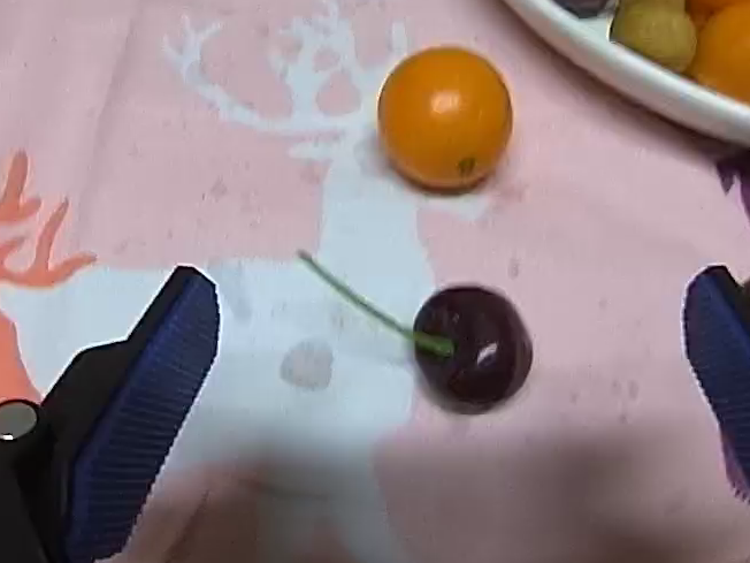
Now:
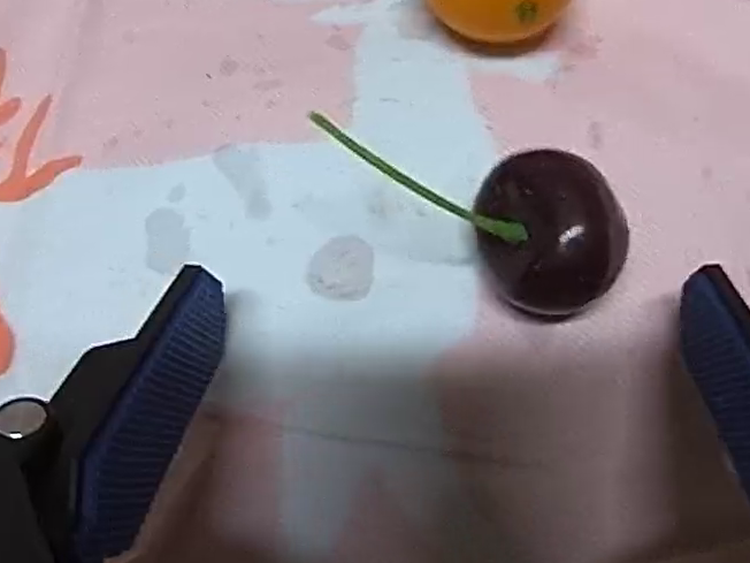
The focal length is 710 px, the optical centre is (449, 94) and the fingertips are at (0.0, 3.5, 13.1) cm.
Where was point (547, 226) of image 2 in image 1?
[469, 343]
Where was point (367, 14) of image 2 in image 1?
[335, 151]
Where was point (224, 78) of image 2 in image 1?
[215, 200]
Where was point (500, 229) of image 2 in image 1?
[434, 344]
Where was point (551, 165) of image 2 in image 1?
[475, 297]
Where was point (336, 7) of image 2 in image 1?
[309, 142]
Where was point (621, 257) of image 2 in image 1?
[525, 371]
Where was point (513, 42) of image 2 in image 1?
[454, 186]
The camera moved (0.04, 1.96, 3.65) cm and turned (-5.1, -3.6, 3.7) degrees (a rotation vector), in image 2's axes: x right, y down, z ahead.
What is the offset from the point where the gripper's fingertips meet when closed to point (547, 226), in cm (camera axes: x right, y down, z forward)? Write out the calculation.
In image 1: (469, 343)
Lens distortion: too large to triangulate
Depth ≈ 11.6 cm
Right of the camera = (x − centre x) × depth ÷ focal length = (547 − 449) × 11.6 ÷ 710 = 1.6 cm
Down from the camera = (y − centre y) × depth ÷ focal length = (226 − 94) × 11.6 ÷ 710 = 2.2 cm
Offset = (right, down, depth) − fingertips = (1.6, 2.2, 11.6) − (0.0, 3.5, 13.1) = (1.6, -1.3, -1.5) cm
Between the fingers? maybe
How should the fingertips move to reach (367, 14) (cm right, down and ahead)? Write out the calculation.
In image 1: (335, 151)
Lens distortion: small
With the camera's turn undone = (335, 151) rotated by (5.1, 3.6, -3.7) degrees = (383, 93)
Disparity in y = 93 − 14 = 79 px
Pixels from centre = 93 − 94 = -1 px
Depth = (focal length × move down − pixels from centre × move ahead) ÷ disparity = (710 × 1.96 − (-1) × 3.65) ÷ 79 = (1391.6 − (-3.65)) ÷ 79 = 1395.25 ÷ 79 = 17.7 cm
Right of the camera = (x − centre x) × depth ÷ focal length = (367 − 449) × 17.7 ÷ 710 = -2.0 cm
Down from the camera = (y − centre y) × depth ÷ focal length = (14 − 94) × 17.7 ÷ 710 = -2.0 cm
Offset = (right, down, depth) − fingertips = (-2.0, -2.0, 17.7) − (0.0, 3.5, 13.1) = (-2.0, -5.5, 4.6) cm
Between the fingers? no
